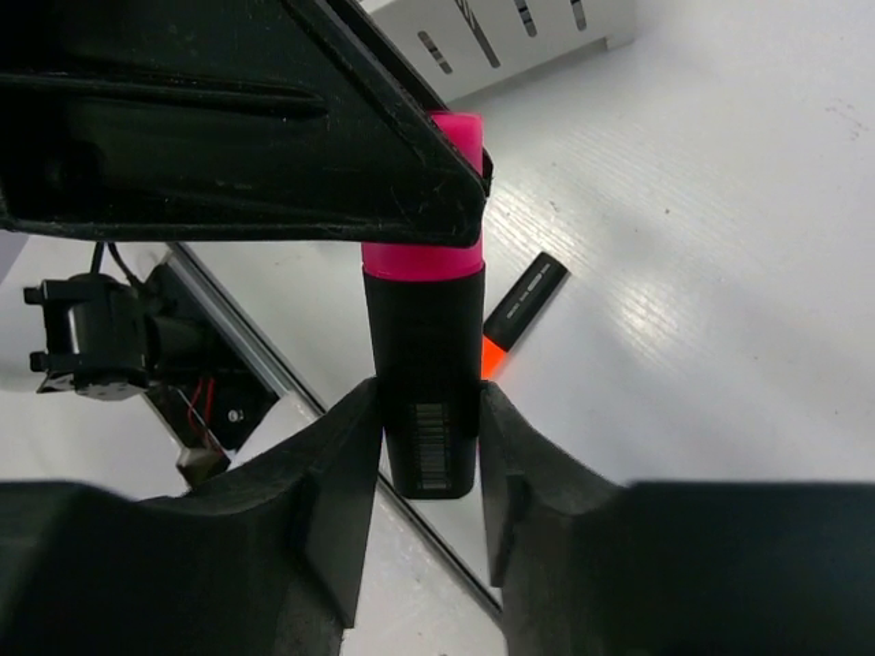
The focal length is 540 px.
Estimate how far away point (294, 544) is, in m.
0.06
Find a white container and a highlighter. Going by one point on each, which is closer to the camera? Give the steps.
White container: at (466, 47), depth ~ 35.4 cm
Highlighter: at (424, 290), depth ~ 11.8 cm
Comparison: 11.8 < 35.4
Closer to the camera: highlighter
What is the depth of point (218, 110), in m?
0.10
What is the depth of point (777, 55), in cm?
34.2
